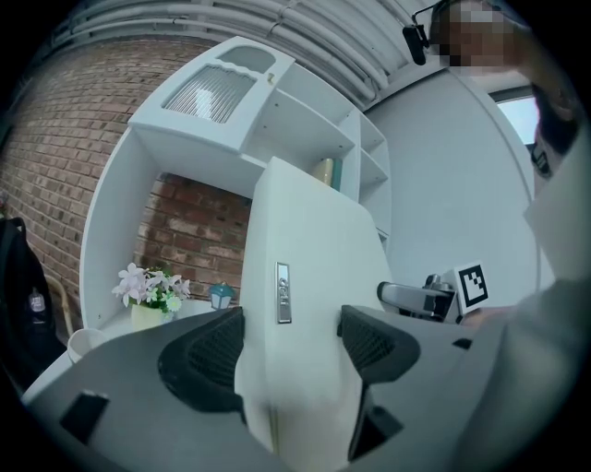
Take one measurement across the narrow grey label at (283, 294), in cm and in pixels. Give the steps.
Real span ≈ 3.7 cm
Endpoints: (282, 264), (284, 323)
Span in the image = √((284 - 282)² + (323 - 264)²) = 59 px
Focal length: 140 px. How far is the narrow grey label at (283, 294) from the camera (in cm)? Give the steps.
Depth = focal length · real span / span in the image = 140 · 3.7 / 59 = 8.8 cm
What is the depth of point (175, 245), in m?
0.460
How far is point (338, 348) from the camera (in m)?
0.084
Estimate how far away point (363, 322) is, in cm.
6.7
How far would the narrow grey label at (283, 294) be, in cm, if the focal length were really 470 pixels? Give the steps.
Depth = focal length · real span / span in the image = 470 · 3.7 / 59 = 29.5 cm
